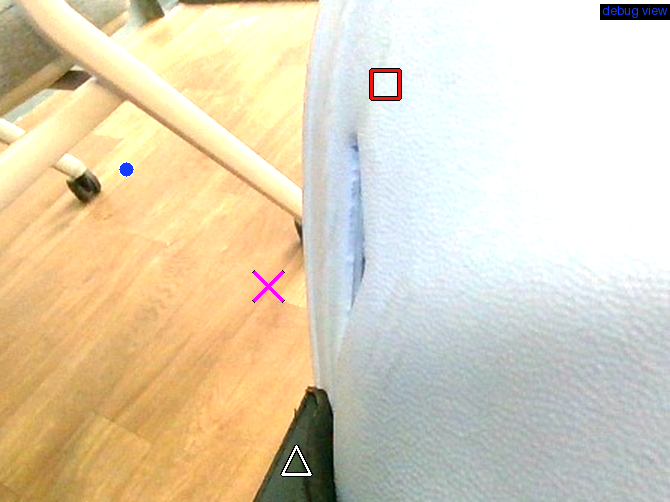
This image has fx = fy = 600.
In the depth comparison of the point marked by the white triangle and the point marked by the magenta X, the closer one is the point marked by the white triangle.
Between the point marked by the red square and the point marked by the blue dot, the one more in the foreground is the point marked by the red square.
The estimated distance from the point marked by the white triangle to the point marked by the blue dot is 130.0 centimetres.
